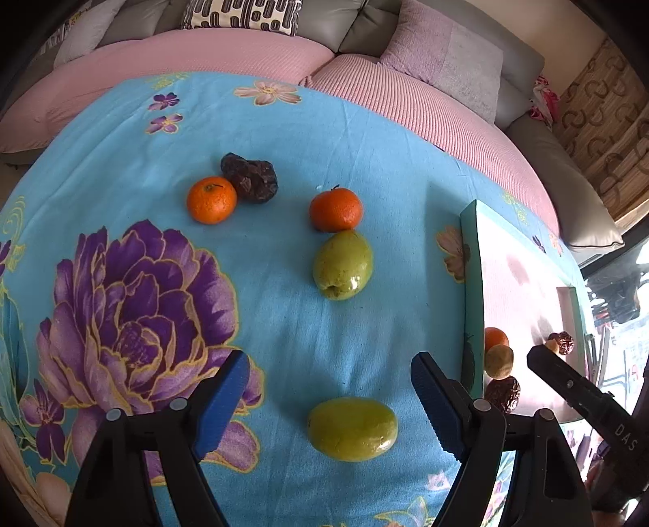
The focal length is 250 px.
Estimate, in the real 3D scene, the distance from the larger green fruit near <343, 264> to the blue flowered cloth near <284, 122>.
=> 19.7 centimeters
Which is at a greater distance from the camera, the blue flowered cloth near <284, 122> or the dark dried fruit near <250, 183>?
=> the blue flowered cloth
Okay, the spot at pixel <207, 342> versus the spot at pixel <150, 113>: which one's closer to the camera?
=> the spot at pixel <207, 342>
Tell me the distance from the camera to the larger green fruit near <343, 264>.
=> 14.6 centimeters
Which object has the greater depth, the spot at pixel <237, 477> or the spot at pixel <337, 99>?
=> the spot at pixel <337, 99>
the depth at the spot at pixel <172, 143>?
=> 17.5 centimeters
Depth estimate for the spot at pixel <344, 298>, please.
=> 15.8 centimeters
